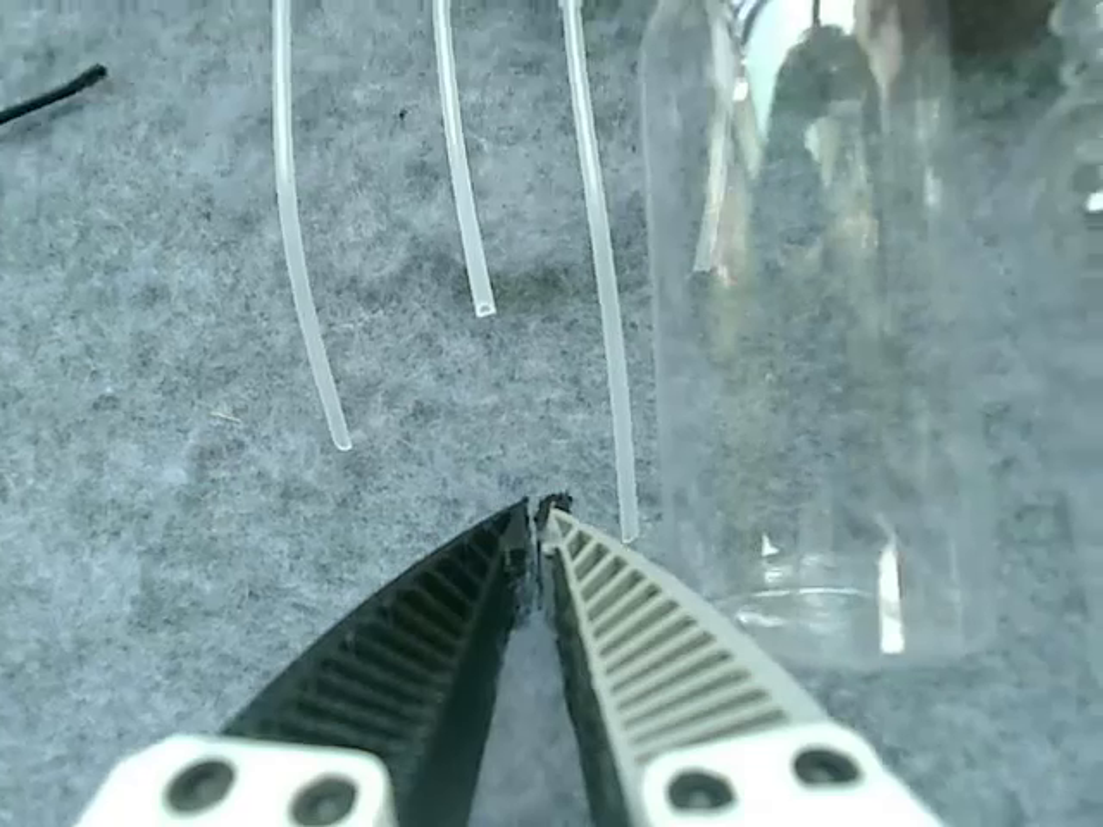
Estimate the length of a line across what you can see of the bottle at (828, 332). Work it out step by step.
Actual span ≈ 4.8 cm
Endpoints: (655, 337), (967, 329)
Apparent span = sqrt((967 - 655)^2 + (337 - 329)^2) = 312 px
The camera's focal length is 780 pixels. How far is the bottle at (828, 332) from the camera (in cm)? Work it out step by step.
Distance from the camera = focal length * actual span / apparent span = 780 * 4.8 / 312 = 12.0 cm
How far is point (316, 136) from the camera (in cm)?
14.4
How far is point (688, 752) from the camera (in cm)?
7.6
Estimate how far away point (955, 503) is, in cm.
12.0
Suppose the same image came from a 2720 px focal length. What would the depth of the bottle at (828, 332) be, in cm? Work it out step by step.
Distance from the camera = focal length * actual span / apparent span = 2720 * 4.8 / 312 = 41.8 cm
